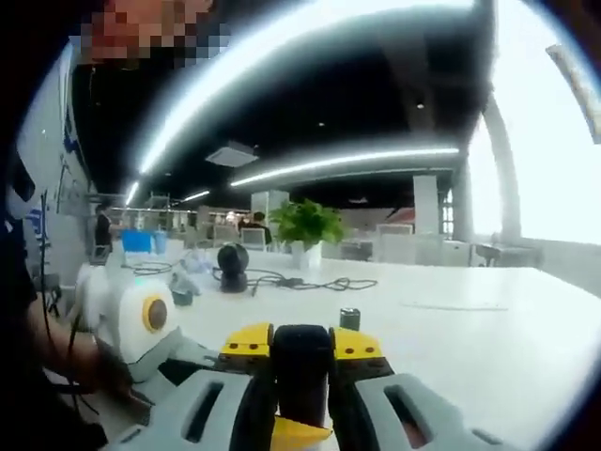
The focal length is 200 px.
camera distance: the surface at (x=325, y=71) less than the dark cap near (x=302, y=365)? Write 1 for yes and 0 for no.
Answer: 0
Of the surface at (x=215, y=269) and the surface at (x=248, y=72), which has the smaller depth? Tell me briefly.
Answer: The surface at (x=215, y=269), I think.
Work out how far the dark cap near (x=302, y=365) is from the surface at (x=215, y=269). Tell me briefly.
Answer: About 0.74 meters, straight-line.
Is the surface at (x=345, y=335) more than 0.12 meters from where the picture was taken? Write 1 for yes and 0 for no.
Answer: 0
